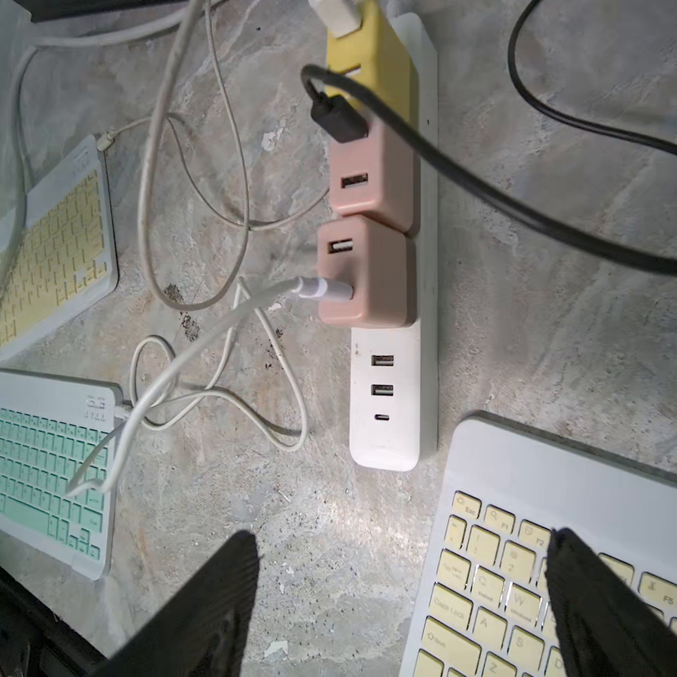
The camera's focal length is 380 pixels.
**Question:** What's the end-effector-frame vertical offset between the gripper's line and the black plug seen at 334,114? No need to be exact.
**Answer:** Up: 9 cm

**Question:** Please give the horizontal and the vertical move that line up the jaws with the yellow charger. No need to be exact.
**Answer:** Left: 1 cm, up: 11 cm

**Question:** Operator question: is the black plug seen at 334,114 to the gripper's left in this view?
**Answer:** Yep

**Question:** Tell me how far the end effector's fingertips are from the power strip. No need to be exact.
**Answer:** 11 cm

